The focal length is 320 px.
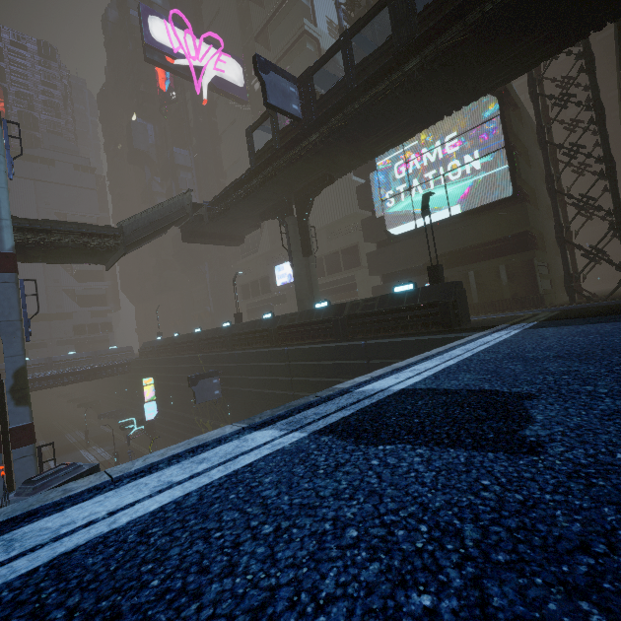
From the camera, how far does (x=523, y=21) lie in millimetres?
11825

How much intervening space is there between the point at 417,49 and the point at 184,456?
56.3 feet

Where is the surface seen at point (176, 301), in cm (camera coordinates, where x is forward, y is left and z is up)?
(6765, 2873, 197)

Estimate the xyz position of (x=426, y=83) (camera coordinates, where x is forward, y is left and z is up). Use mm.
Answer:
(14322, -5242, 10290)

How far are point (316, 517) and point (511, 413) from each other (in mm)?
2043

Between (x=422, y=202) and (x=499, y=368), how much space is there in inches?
529

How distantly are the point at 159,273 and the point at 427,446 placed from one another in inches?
2793

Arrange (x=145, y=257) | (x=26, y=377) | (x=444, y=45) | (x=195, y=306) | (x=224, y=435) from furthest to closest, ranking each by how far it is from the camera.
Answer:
1. (x=145, y=257)
2. (x=195, y=306)
3. (x=26, y=377)
4. (x=444, y=45)
5. (x=224, y=435)

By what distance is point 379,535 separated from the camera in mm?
1474

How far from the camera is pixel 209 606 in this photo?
48.0 inches

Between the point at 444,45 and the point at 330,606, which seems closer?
the point at 330,606

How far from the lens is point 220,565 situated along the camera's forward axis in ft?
4.70

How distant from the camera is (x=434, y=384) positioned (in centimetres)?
417

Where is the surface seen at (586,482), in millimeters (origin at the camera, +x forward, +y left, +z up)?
(1649, -1435, -898)

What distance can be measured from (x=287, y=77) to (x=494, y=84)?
1041 cm

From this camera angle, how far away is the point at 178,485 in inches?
90.6

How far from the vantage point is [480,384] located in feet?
12.6

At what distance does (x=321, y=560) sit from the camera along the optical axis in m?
1.37

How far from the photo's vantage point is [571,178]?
51606mm

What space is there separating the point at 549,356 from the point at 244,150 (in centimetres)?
5055

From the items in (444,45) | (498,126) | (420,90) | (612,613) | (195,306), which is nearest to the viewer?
(612,613)

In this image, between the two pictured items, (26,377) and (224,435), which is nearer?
(224,435)

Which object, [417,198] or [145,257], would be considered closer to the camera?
[417,198]
